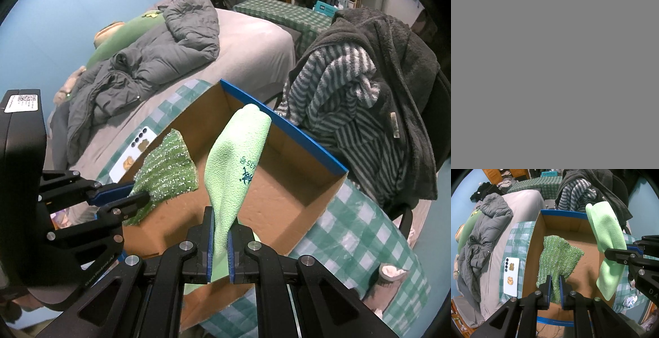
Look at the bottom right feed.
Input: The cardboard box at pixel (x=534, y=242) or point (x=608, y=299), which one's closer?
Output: Point (x=608, y=299).
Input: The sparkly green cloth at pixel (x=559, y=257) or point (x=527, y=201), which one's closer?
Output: The sparkly green cloth at pixel (x=559, y=257).
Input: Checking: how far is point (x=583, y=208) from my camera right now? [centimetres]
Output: 40.7 cm.
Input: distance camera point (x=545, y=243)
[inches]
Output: 5.3 in.
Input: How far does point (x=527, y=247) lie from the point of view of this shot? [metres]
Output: 0.303 m.
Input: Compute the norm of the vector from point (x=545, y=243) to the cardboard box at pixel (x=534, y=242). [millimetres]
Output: 88 mm.
